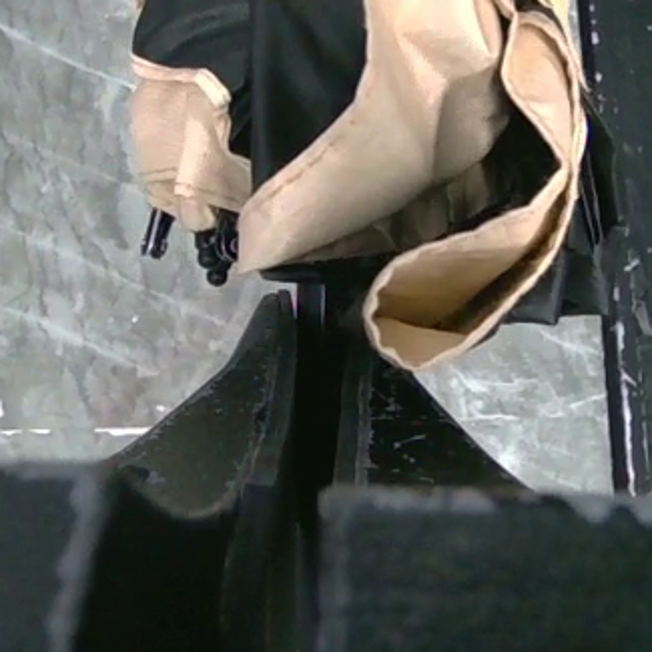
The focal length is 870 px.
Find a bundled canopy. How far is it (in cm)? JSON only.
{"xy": [360, 103], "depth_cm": 9.7}
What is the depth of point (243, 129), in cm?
11.0
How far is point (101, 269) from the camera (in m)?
0.346
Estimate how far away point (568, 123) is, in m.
0.112
